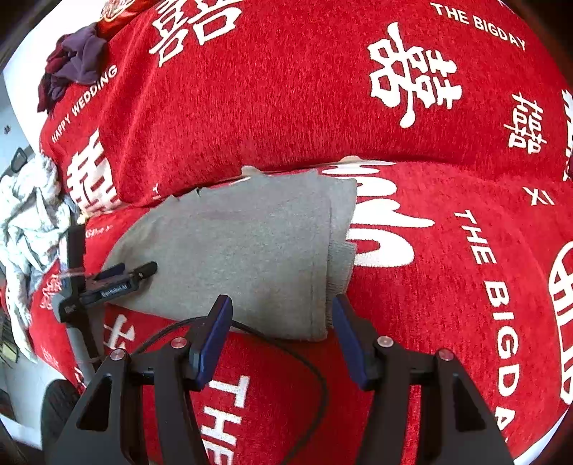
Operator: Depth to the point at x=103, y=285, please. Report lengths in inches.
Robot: 8.1 inches.
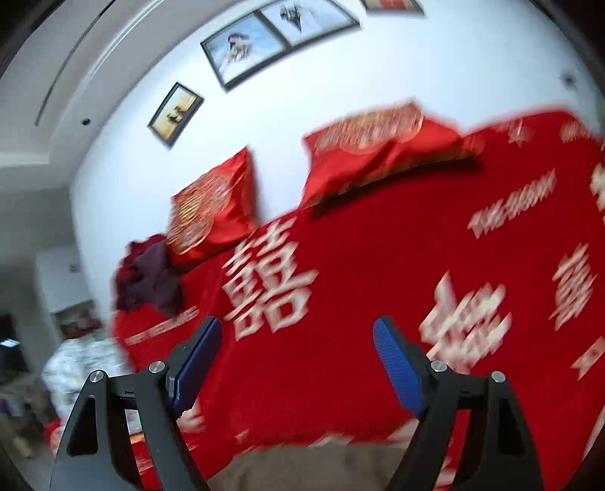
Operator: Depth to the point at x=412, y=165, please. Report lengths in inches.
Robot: 18.1 inches.
